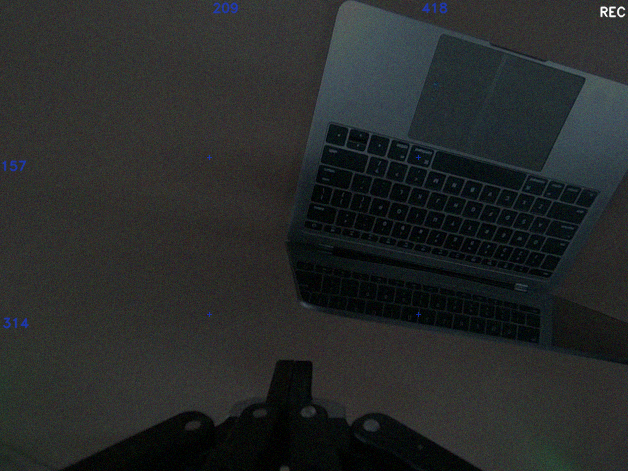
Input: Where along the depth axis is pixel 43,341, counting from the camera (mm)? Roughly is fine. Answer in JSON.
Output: {"answer_mm": 408}
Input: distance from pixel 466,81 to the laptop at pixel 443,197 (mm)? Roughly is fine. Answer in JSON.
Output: {"answer_mm": 102}
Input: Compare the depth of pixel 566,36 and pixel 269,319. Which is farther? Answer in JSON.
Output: {"answer": "pixel 269,319"}
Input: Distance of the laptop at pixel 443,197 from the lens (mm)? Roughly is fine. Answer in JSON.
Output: {"answer_mm": 358}
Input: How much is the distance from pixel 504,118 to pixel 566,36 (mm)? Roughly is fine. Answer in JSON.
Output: {"answer_mm": 77}
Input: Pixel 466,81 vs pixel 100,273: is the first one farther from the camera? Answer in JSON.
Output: {"answer": false}
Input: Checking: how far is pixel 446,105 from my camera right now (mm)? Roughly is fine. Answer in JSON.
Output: {"answer_mm": 323}
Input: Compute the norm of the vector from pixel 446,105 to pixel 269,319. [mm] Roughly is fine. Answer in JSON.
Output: {"answer_mm": 274}
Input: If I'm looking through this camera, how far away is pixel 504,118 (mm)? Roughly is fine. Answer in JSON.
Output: {"answer_mm": 331}
